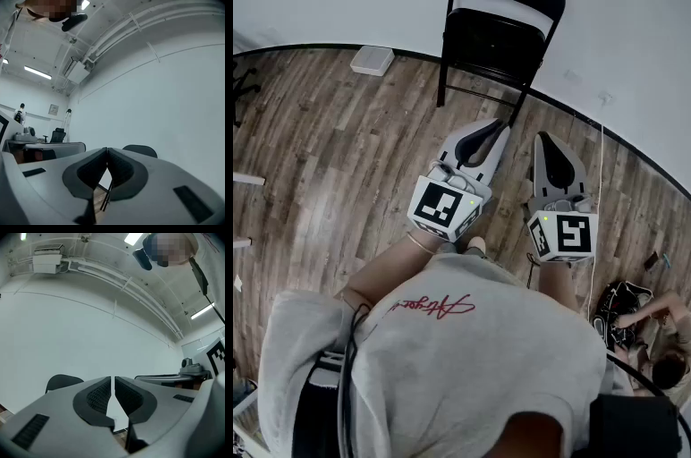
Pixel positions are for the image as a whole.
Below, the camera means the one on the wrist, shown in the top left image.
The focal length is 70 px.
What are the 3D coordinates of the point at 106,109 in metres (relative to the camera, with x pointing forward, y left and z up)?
(1.184, 0.098, 0.051)

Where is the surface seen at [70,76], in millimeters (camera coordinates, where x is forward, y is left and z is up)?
(1820, 1286, 1127)

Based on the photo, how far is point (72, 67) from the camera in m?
1.58

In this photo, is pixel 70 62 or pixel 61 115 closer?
pixel 70 62

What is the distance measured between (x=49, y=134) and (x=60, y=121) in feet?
2.33

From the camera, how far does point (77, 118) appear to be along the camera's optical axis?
74.05 inches

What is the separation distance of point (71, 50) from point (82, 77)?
87.1 centimetres

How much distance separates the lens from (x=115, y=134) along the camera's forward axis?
3.137 feet

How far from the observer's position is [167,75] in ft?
2.17

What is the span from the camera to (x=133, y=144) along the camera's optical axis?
772 mm

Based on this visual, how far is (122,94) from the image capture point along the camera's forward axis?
103.7 cm

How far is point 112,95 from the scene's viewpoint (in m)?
1.17

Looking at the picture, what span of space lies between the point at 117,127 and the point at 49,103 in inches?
122.75

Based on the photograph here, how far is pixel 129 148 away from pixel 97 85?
1.42 meters

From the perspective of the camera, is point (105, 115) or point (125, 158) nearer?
point (125, 158)

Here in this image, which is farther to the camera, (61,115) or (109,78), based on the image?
(61,115)

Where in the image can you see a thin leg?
(105, 200)
